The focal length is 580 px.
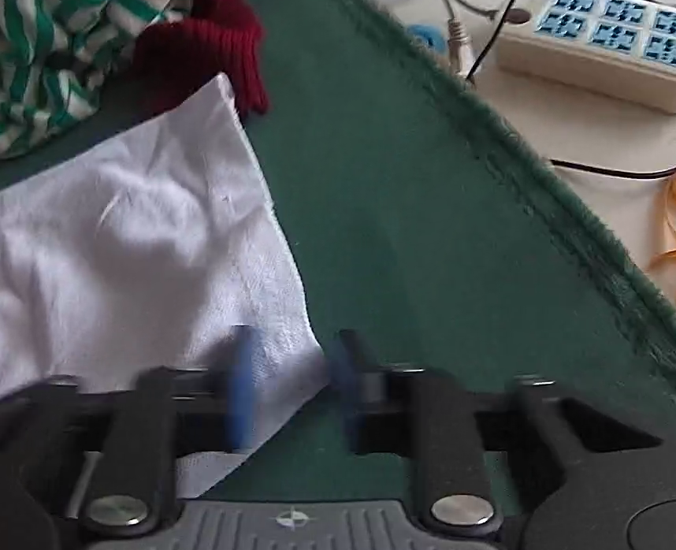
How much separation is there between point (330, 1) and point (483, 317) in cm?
19.4

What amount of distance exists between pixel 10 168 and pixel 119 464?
0.859 feet

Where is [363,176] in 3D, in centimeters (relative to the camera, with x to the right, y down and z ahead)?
(0.9, -3.5, 20.4)

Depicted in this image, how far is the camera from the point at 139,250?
20.3 centimetres

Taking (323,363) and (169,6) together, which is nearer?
(323,363)

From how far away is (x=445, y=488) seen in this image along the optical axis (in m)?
0.065

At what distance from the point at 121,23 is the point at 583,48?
28.7 cm

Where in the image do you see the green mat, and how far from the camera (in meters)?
(417,189), 0.195 meters

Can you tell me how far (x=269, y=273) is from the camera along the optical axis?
0.184 meters

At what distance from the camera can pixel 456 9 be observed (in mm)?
443

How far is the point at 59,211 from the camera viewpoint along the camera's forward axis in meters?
0.226

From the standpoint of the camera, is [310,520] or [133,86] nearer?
[310,520]

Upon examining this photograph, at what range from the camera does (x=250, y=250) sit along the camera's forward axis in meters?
0.189

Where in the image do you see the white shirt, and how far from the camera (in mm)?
(39, 268), 211 mm

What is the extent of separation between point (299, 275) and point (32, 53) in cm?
18.4

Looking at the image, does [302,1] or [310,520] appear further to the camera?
[302,1]

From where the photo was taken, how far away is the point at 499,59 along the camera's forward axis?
386 mm

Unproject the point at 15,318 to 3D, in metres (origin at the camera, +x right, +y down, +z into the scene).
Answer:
(-0.125, 0.020, 0.204)

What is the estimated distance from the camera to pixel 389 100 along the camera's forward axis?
22.3 centimetres

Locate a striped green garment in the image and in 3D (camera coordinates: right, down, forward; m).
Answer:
(31,0), at (-0.140, -0.123, 0.219)
